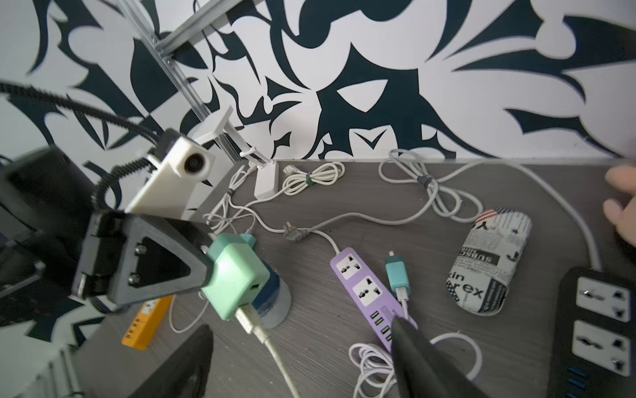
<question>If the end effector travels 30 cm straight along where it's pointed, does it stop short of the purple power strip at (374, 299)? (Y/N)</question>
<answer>N</answer>
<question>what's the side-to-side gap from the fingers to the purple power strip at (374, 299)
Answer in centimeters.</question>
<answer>right: 9.8 cm</answer>
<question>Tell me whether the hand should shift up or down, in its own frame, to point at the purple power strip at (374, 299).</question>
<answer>down</answer>
